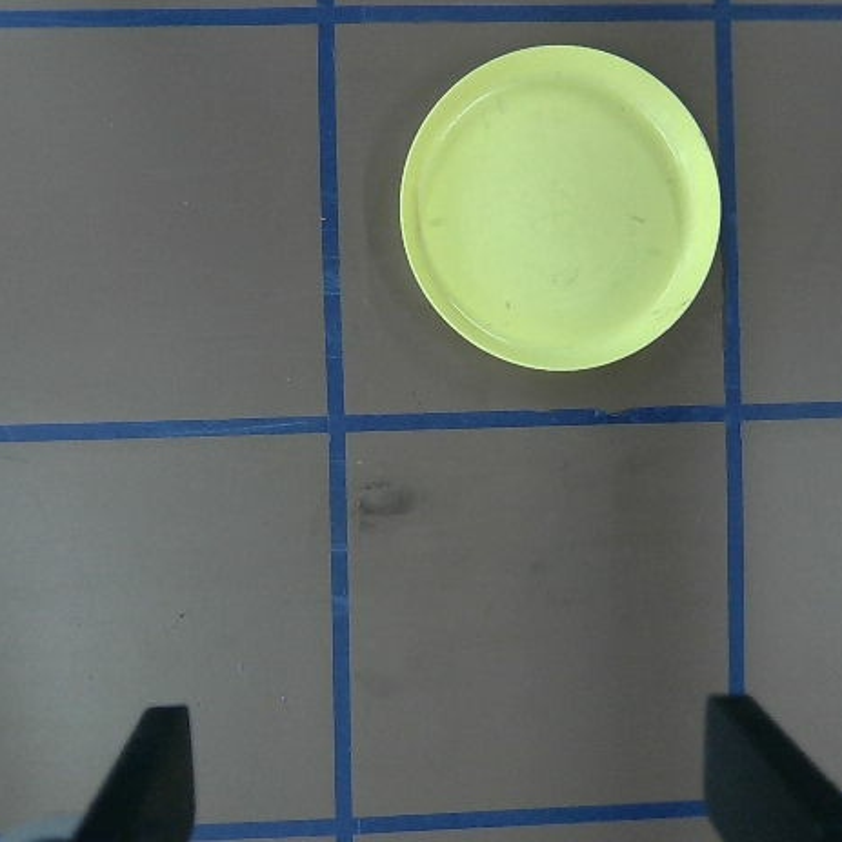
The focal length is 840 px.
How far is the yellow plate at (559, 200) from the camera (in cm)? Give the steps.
Real size ~ 18.5 cm
Opposite edges: (560, 46), (560, 370)
Apparent size = 370 - 46 = 324 px
Distance from the camera = focal length * real size / apparent size = 840 * 18.5 / 324 = 48.0 cm
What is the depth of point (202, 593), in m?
0.49
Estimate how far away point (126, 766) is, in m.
0.12
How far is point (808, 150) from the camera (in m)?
0.50
